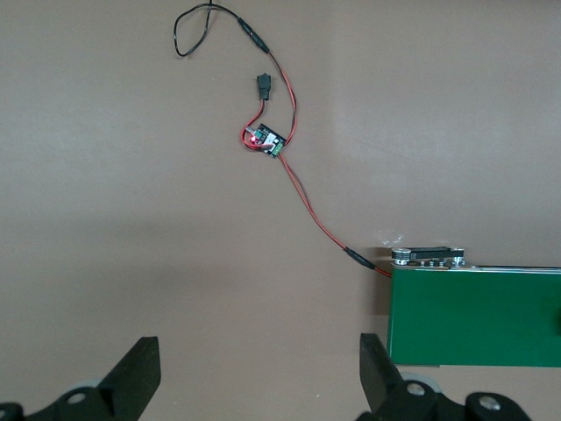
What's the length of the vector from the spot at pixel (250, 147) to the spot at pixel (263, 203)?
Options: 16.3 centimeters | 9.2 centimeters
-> 9.2 centimeters
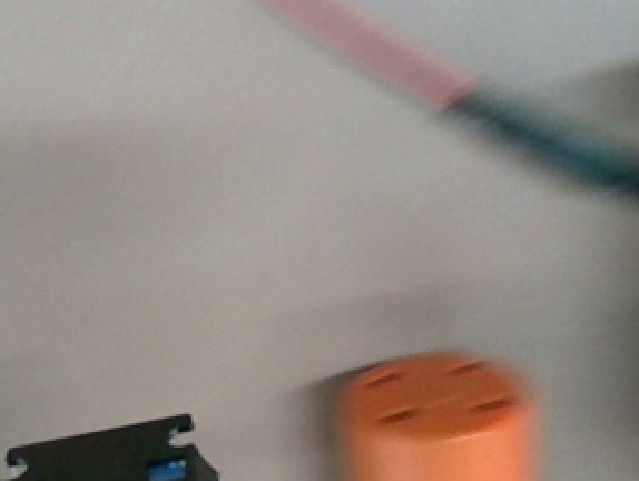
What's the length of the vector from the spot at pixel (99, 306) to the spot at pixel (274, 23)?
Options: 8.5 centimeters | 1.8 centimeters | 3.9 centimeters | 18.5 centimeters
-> 8.5 centimeters
